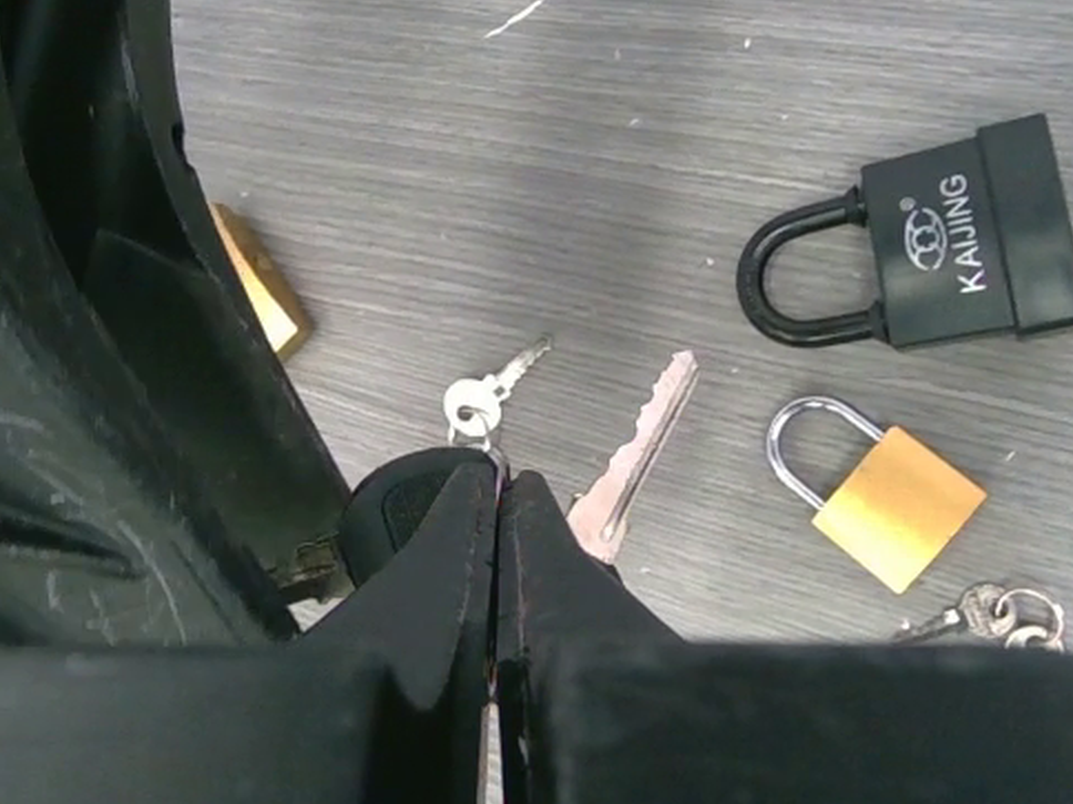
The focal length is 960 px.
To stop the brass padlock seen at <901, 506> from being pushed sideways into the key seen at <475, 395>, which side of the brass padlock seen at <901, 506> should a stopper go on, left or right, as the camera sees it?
left
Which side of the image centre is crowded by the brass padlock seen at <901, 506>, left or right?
right
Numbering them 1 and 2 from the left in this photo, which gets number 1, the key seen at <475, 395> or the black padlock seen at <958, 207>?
the key
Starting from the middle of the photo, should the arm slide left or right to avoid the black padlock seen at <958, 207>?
left
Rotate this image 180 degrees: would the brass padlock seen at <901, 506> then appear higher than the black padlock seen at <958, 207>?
yes
